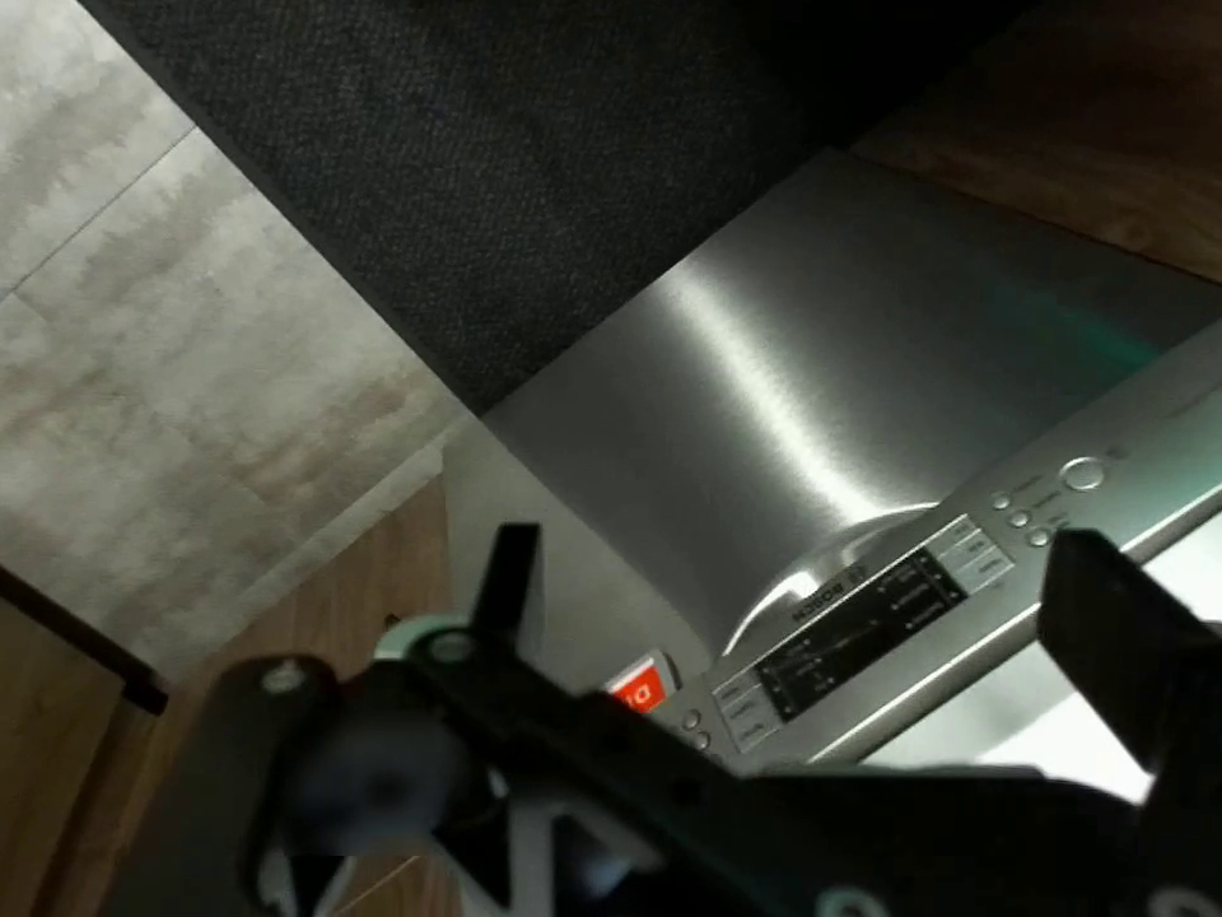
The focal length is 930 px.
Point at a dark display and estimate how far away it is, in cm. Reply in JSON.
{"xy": [910, 596], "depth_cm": 51.4}
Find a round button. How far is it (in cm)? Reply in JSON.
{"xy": [1081, 473], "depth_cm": 50.5}
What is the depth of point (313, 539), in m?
1.264
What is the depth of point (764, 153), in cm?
114.7
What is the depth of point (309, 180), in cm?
106.4
